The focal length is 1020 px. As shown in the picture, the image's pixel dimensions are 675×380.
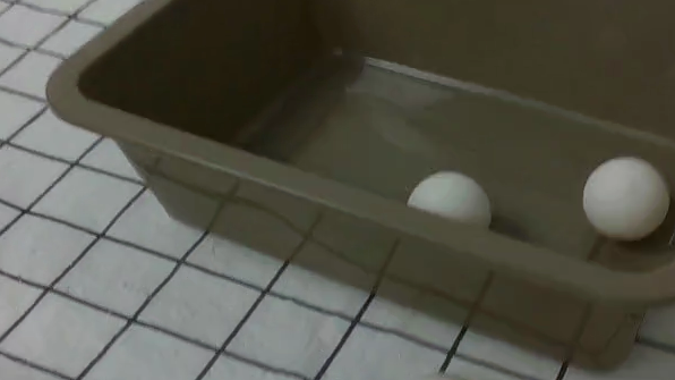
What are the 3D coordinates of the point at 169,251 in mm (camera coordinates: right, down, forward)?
(-83, 30, 513)

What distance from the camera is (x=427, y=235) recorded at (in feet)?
1.244

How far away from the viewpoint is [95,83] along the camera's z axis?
1.613ft

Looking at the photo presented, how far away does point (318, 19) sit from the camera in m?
0.616

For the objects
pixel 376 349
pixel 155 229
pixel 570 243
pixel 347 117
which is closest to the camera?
pixel 376 349

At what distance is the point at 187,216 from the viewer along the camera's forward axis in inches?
20.12

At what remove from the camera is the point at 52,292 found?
50.0cm

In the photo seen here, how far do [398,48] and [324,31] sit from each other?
4.8 centimetres

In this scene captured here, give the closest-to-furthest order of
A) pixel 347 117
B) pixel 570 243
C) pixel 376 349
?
pixel 376 349 < pixel 570 243 < pixel 347 117

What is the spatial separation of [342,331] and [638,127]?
0.206 metres

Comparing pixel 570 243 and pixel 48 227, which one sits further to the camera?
pixel 48 227

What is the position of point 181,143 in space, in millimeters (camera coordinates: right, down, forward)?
(-65, -19, 435)

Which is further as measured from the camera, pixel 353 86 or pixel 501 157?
pixel 353 86

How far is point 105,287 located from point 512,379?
0.199m

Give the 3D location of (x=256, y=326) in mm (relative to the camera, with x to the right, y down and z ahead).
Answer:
(-37, 62, 471)

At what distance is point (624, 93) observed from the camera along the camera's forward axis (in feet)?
1.773

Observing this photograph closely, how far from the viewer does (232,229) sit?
19.49 inches

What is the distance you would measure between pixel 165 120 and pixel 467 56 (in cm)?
17.3

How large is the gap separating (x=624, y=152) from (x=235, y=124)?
0.213m

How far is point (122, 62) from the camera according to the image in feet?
1.655

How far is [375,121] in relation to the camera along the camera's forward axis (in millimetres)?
577

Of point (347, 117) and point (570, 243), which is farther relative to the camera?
point (347, 117)

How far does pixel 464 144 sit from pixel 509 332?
0.149m
